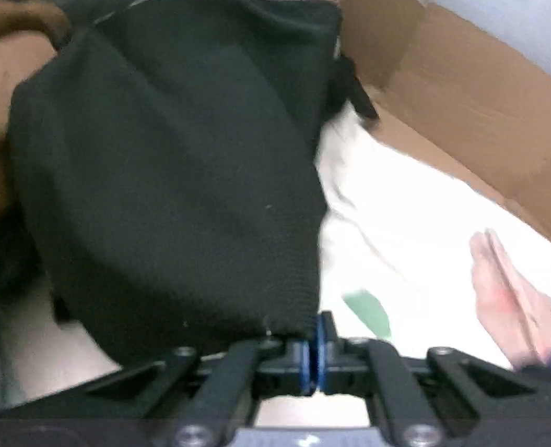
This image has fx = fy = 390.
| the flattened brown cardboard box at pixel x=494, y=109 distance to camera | 51.1 cm |
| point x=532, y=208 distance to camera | 53.0 cm |
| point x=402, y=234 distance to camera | 41.0 cm |
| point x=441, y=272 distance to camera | 38.8 cm |
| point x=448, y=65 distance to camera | 52.8 cm |
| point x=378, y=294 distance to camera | 35.0 cm |
